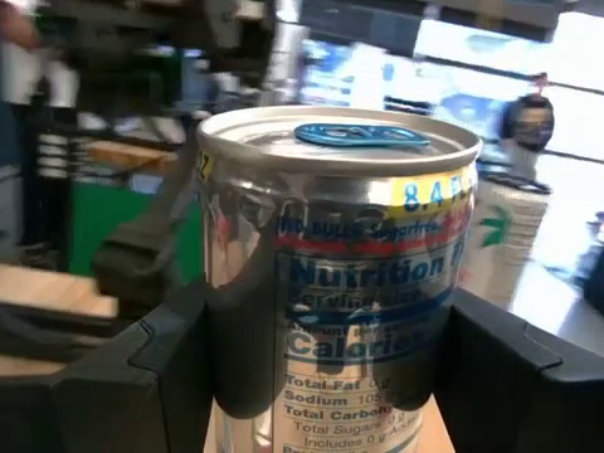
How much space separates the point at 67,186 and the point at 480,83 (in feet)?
11.244

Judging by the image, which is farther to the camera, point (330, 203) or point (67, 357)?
point (67, 357)

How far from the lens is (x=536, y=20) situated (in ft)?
11.253

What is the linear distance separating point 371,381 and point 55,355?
1.592 ft

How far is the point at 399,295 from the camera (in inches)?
2.80

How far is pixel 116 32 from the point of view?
215 mm

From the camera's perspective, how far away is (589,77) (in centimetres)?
347.6

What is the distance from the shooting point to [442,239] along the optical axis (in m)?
0.071

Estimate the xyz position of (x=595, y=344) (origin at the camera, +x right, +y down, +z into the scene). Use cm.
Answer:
(174.8, 70.0, 246.8)

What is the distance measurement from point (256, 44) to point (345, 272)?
0.205 m

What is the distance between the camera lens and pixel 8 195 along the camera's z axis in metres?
2.882

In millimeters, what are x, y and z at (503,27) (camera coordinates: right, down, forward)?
(1718, -1697, 3479)

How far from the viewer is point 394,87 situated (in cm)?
372.0

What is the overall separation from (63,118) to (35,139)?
128mm

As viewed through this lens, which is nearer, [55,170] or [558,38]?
[55,170]

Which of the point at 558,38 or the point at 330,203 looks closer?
the point at 330,203

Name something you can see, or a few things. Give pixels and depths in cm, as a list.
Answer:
- shiny round metal can (332, 272): 6.7 cm

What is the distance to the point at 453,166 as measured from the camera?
2.68 inches
